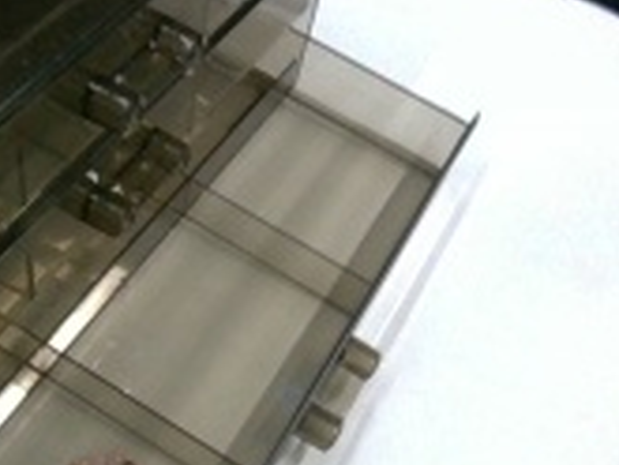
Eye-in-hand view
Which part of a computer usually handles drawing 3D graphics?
The graphics processor (GPU)

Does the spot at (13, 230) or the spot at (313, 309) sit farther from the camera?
The spot at (313, 309).

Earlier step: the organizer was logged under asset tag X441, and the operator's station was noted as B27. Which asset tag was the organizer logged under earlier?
X441

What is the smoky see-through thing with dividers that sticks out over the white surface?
It's an open drawer made of tinted, see-through plastic.

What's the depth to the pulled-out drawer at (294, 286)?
255 millimeters.

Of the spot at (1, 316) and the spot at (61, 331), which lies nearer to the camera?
The spot at (1, 316).

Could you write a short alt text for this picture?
A smoky translucent plastic organizer with a divided compartment slid open above a white surface.

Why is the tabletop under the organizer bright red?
It isn't red; the surface beneath the organizer is white.

